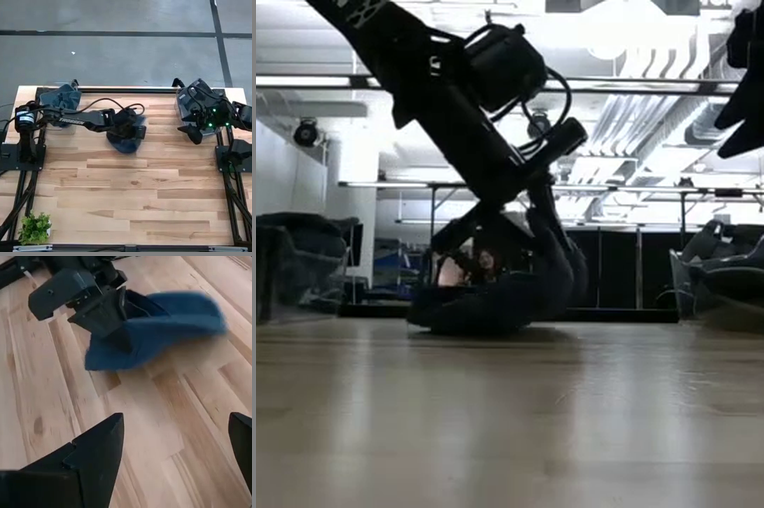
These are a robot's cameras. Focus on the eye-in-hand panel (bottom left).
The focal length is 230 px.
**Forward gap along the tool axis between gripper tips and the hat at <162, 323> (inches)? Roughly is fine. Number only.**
8

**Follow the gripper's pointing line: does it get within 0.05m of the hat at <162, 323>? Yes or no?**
Yes

